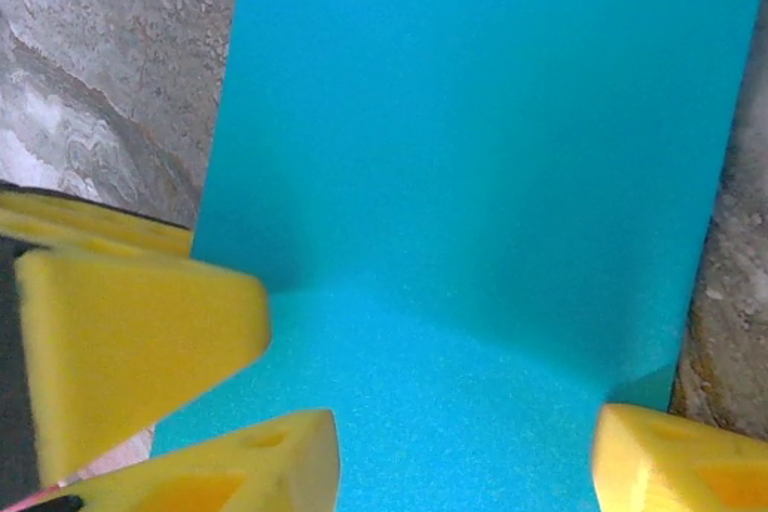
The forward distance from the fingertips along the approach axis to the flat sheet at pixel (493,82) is 2 centimeters.
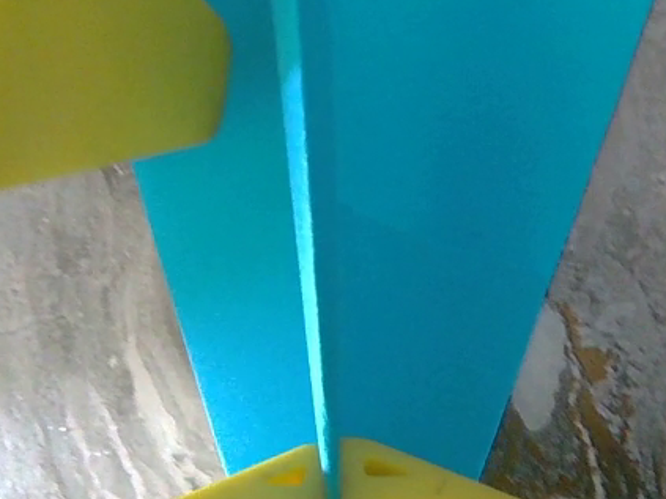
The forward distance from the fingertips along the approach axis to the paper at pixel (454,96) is 4 centimeters.
